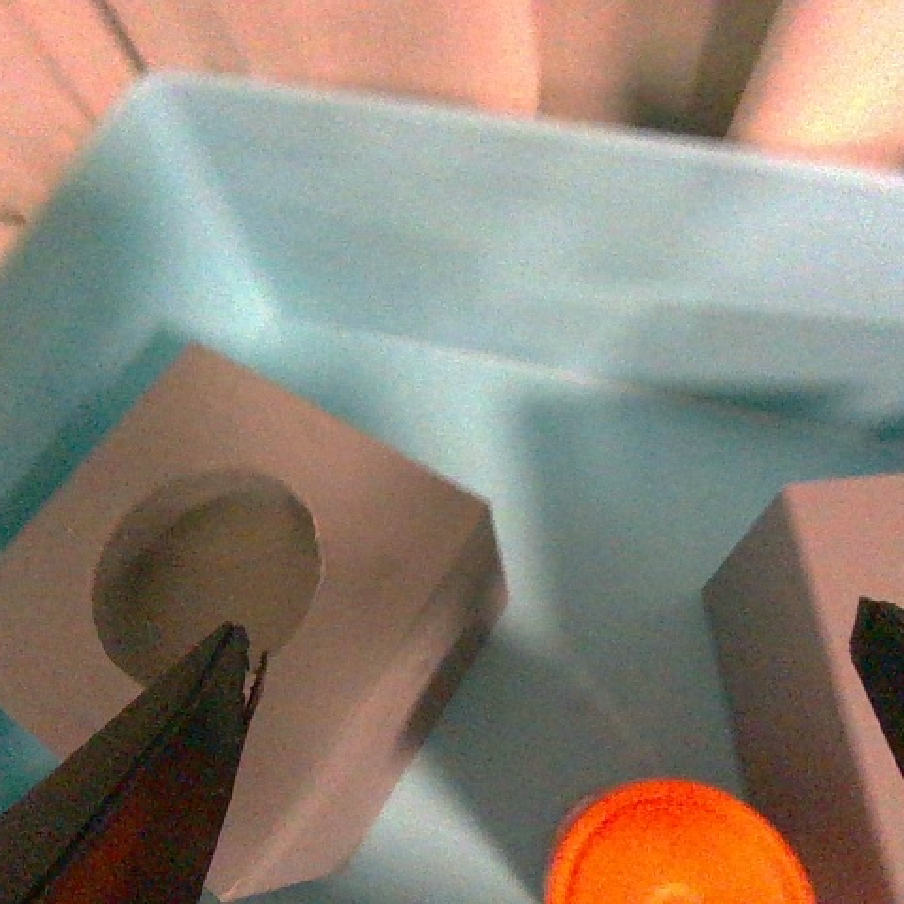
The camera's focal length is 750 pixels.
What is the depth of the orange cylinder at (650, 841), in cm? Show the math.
Physical size ≈ 4.3 cm
Edges: (558, 841), (786, 841)
Size in pixels = 786 - 558 = 228 px
Depth = focal length × physical size / size in pixels = 750 × 4.3 / 228 = 14.1 cm
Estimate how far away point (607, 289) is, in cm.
23.1
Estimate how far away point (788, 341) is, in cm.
22.9
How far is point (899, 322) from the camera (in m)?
0.210
